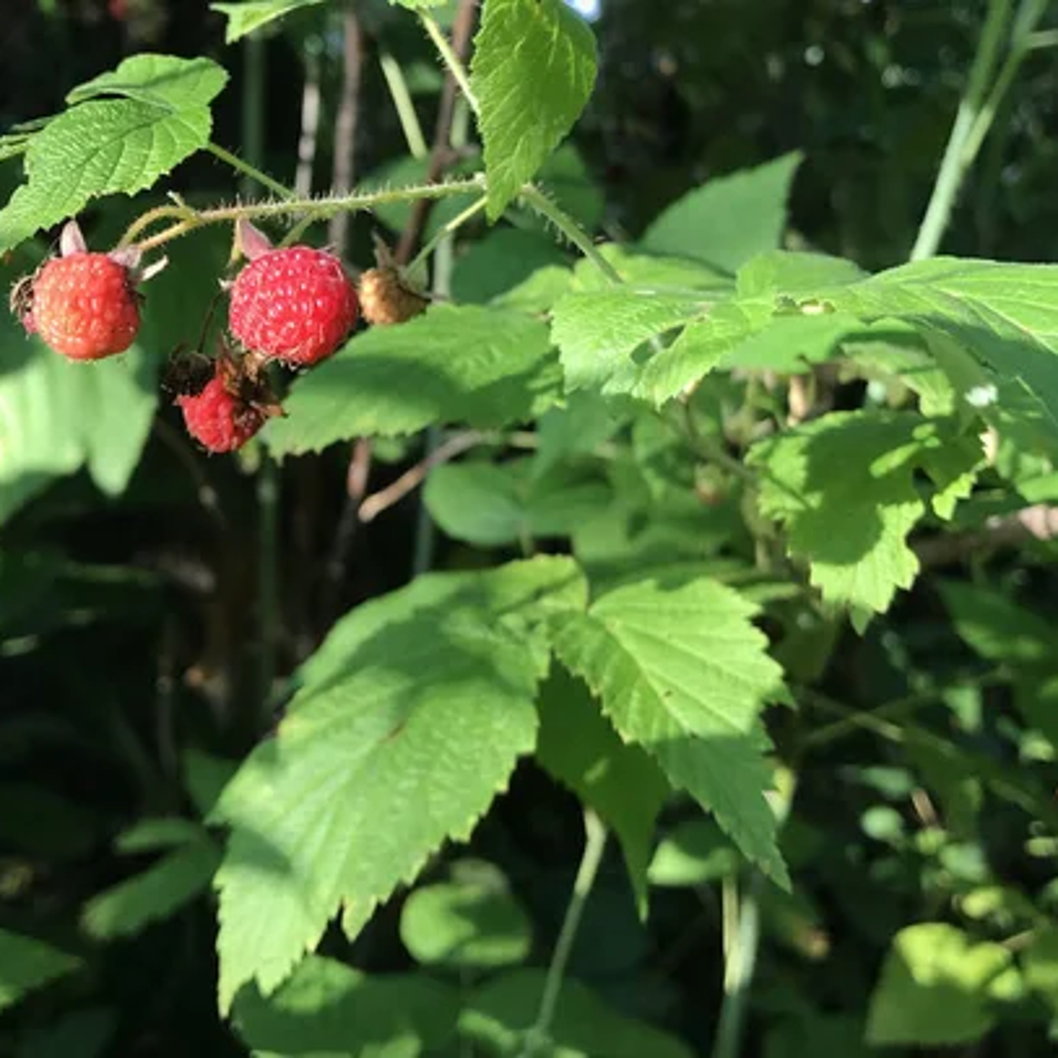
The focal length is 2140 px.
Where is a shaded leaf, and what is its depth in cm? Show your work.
Position in the image: (687, 695)
Endpoints: (622, 588), (786, 882)
Span in the image = sqrt((786 - 622)**2 + (882 - 588)**2) = 337 px
True span ~ 4.9 cm
Depth = focal length * true span / span in the image = 2140 * 4.9 / 337 = 31.1 cm
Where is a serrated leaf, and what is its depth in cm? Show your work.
Position in the image: (380, 760)
Endpoints: (219, 999), (536, 562)
Span in the image = sqrt((536 - 219)**2 + (999 - 562)**2) = 540 px
True span ~ 7.9 cm
Depth = focal length * true span / span in the image = 2140 * 7.9 / 540 = 31.3 cm
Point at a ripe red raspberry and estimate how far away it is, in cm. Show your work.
Position in the image: (292, 305)
Endpoints: (235, 287), (352, 323)
Span in the image = sqrt((352 - 235)**2 + (323 - 287)**2) = 122 px
True span ~ 1.6 cm
Depth = focal length * true span / span in the image = 2140 * 1.6 / 122 = 28.1 cm
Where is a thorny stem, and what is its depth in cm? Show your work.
Position in the image: (287, 209)
Endpoints: (120, 237), (482, 183)
Span in the image = sqrt((482 - 120)**2 + (237 - 183)**2) = 366 px
True span ~ 4.6 cm
Depth = focal length * true span / span in the image = 2140 * 4.6 / 366 = 26.9 cm
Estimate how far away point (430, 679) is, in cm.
31.8
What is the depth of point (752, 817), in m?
0.29
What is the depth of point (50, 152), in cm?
25.8
